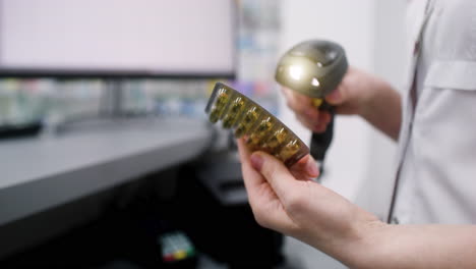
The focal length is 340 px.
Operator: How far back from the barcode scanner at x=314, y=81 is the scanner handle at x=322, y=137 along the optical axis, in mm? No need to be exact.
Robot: 85
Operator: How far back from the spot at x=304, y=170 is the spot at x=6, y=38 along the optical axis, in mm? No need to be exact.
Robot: 224
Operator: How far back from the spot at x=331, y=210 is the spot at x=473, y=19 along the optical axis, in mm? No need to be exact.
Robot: 62
